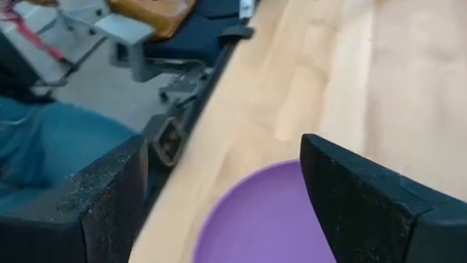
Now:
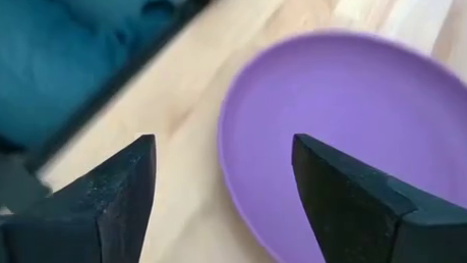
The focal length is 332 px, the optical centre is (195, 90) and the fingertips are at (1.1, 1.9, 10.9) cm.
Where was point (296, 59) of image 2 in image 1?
[248, 201]
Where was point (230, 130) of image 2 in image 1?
out of view
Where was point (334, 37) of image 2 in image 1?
[274, 170]
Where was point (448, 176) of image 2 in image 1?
out of view
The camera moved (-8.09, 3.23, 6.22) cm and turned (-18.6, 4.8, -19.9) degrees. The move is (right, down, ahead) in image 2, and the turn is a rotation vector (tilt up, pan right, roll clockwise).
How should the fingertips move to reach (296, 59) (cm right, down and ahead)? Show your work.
Same point in image 1: (248, 201)
Lens distortion: small
With the camera's turn undone = (248, 201) rotated by (18.6, -4.8, 19.9) degrees = (198, 97)
Shift in x = 198 - 296 = -98 px
Pixels from centre = 198 - 195 = 3 px
Depth = (focal length · move right - pixels from centre · move ahead) / shift = (332 · (-8.09) - 3 · 6.22) / (-98) = (-2685.88 - 18.66) / (-98) = -2704.54 / (-98) = 27.6 cm
Right of the camera = (x - centre x) · depth / focal length = (296 - 195) · 27.6 / 332 = 8.4 cm
Down from the camera = (y - centre y) · depth / focal length = (59 - 90) · 27.6 / 332 = -2.6 cm
From the fingertips = (right, down, depth) - fingertips = (8.4, -2.6, 27.6) - (1.1, 1.9, 10.9) = (7.3, -4.5, 16.7) cm
Between the fingers? no
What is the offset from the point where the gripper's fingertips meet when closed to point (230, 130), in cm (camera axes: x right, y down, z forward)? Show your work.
Same point in image 1: out of view, so can't triangulate
Estimated depth ≈ 23.9 cm
Right of the camera = (x - centre x) · depth / focal length = (230 - 195) · 23.9 / 332 = 2.5 cm
Down from the camera = (y - centre y) · depth / focal length = (130 - 90) · 23.9 / 332 = 2.9 cm
From the fingertips = (right, down, depth) - fingertips = (2.5, 2.9, 23.9) - (1.1, 1.9, 10.9) = (1.4, 1.0, 13.0) cm
Between the fingers? no
